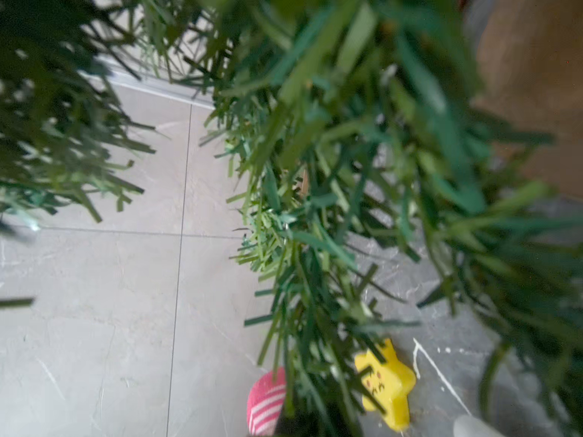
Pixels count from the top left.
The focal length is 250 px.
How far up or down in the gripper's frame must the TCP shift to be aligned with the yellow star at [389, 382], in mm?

Down: 95 millimetres.

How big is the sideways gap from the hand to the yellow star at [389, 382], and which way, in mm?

Right: 53 millimetres.

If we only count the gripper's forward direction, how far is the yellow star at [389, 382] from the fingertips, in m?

0.059 metres.

